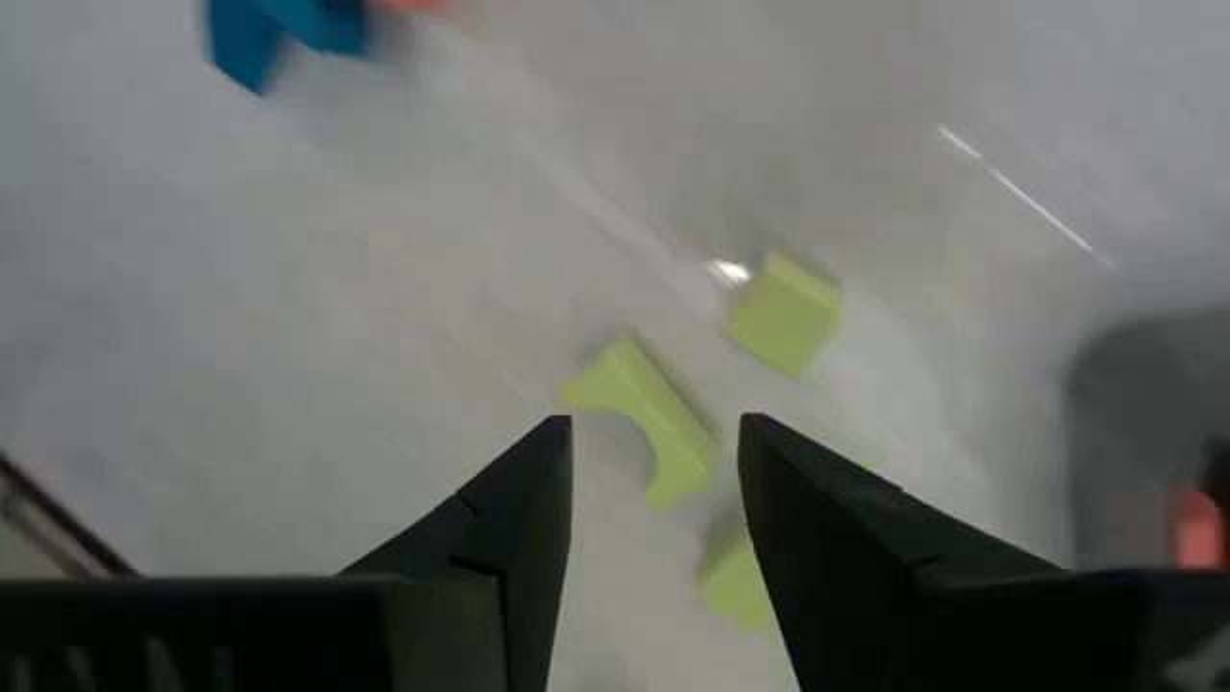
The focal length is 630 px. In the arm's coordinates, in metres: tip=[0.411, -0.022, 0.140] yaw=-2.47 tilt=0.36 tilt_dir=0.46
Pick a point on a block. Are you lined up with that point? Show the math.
Block: at (783, 318)
Going straight down, the gripper lands at: (758, 311)
Gap right in the image ≈ 0.007 m
Gap up in the image ≈ -0.002 m
Image right, in the arm's axes = (cos(yaw), sin(yaw)) = (cos(-2.47), sin(-2.47)) = (-0.783, -0.622)
Image up, in the arm's axes = (-sin(yaw), cos(yaw)) = (0.622, -0.783)
Move = gap right · image right + gap up · image up = 0.007 · (-0.783, -0.622) + (-0.002) · (0.622, -0.783) = (-0.007, -0.003) m
Goal = tip + move = (0.411, -0.022) + (-0.007, -0.003) = (0.404, -0.025) m
Distance to move = √((-0.007)² + (-0.003)²) = 0.008 m
Lined up (within 0.02 m)? 0.008 < 0.02, so yes
